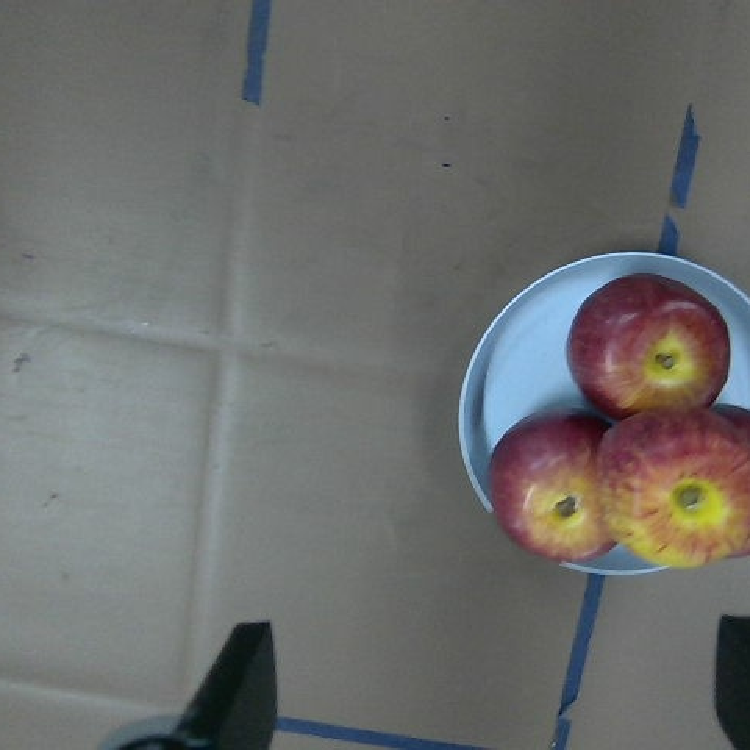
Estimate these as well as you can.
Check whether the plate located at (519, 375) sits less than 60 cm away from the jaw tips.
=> yes
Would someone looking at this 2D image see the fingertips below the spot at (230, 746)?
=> no
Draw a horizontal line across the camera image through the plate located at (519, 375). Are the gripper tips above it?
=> no
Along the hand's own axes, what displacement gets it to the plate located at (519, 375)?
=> 3.2 cm to the right; 3.2 cm up; 25.6 cm forward
